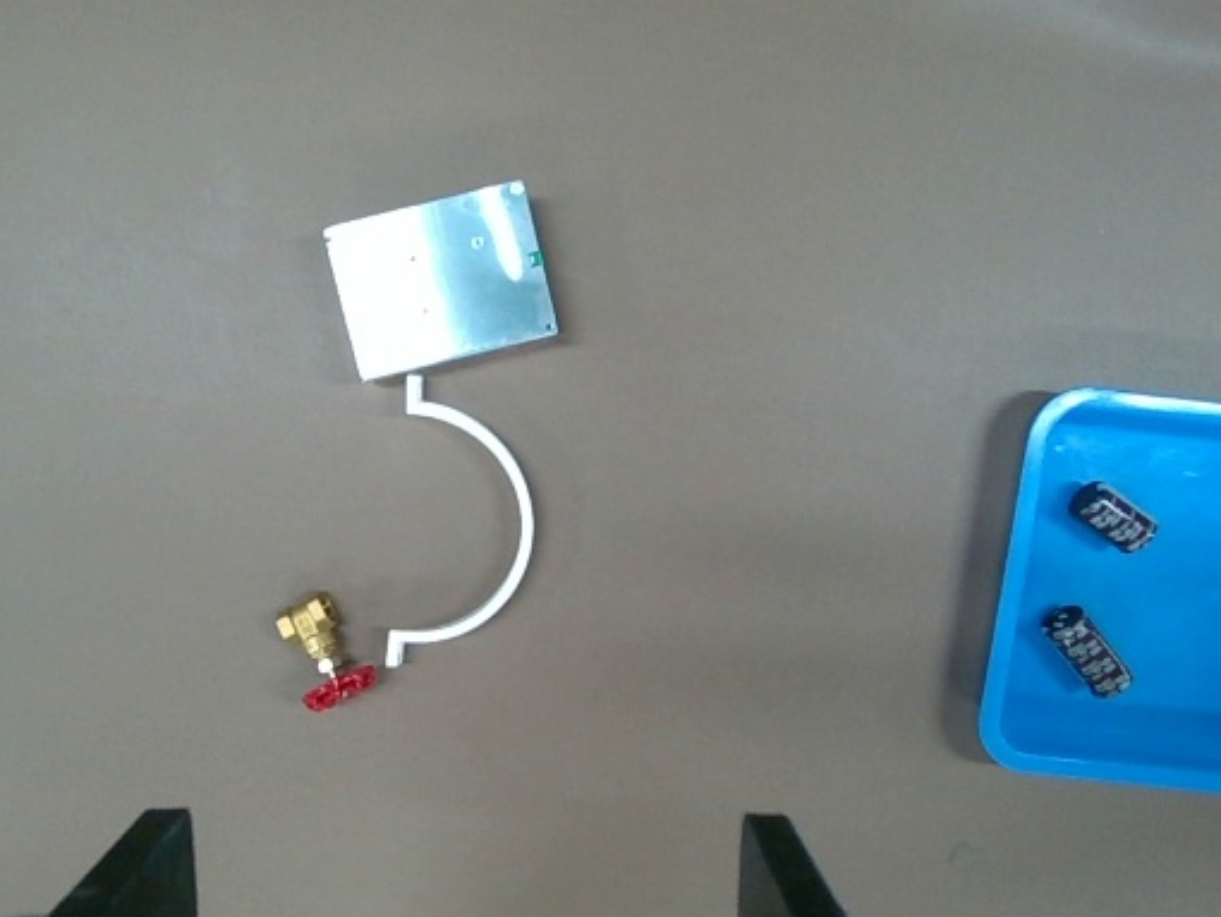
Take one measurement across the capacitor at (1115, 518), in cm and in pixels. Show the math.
Real size ≈ 5.7 cm
Opposite edges: (1077, 491), (1149, 542)
Size in the image = sqrt((1149 - 1077)^2 + (542 - 491)^2) = 88 px
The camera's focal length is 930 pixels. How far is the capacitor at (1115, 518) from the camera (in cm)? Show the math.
Distance from the camera = focal length * real size / size in the image = 930 * 5.7 / 88 = 60.2 cm
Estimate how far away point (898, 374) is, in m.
0.630
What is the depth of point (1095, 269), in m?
0.622
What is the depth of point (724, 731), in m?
0.659
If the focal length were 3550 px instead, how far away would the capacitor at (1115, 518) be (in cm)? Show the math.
Distance from the camera = focal length * real size / size in the image = 3550 * 5.7 / 88 = 229.9 cm
